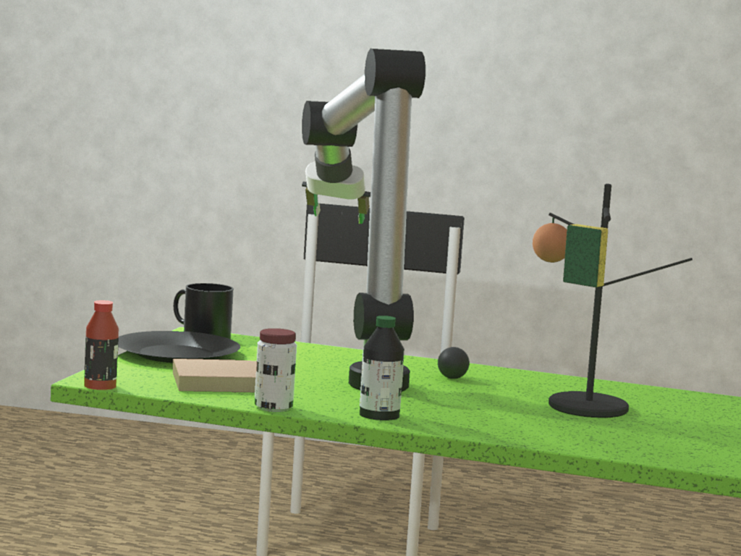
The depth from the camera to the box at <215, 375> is 9.4 ft.
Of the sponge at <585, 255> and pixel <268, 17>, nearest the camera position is the sponge at <585, 255>.
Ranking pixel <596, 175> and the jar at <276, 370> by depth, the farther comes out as pixel <596, 175>.
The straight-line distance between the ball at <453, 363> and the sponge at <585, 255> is 1.4 ft.
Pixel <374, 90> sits 9.5 ft from the camera.
